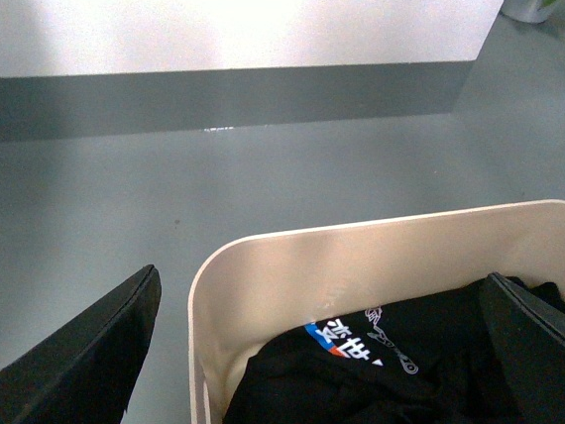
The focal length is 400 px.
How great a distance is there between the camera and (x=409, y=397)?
368mm

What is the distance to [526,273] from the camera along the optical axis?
0.400 metres

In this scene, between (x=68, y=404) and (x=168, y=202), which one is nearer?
(x=68, y=404)

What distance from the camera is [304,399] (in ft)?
1.237

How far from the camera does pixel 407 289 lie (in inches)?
16.00

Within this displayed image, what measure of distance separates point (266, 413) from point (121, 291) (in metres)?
0.319

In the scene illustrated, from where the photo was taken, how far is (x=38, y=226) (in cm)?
57.4

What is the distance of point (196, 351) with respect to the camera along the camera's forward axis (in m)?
0.242

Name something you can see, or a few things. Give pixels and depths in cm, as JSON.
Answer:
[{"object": "hamper", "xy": [361, 257], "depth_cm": 32.6}, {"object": "clothes", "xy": [381, 391], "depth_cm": 38.0}]

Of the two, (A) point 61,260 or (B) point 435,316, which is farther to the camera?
(A) point 61,260

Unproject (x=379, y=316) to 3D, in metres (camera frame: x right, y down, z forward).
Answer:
(0.102, 0.110, 0.418)

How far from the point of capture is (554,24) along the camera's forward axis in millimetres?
1094

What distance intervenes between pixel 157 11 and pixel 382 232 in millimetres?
438

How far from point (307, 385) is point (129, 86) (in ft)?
1.644

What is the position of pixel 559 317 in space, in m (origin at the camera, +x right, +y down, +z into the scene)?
(0.058, 0.022, 0.082)

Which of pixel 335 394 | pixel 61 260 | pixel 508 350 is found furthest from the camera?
pixel 61 260

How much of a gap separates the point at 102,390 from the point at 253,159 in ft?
2.015

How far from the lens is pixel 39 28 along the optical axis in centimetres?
51.6
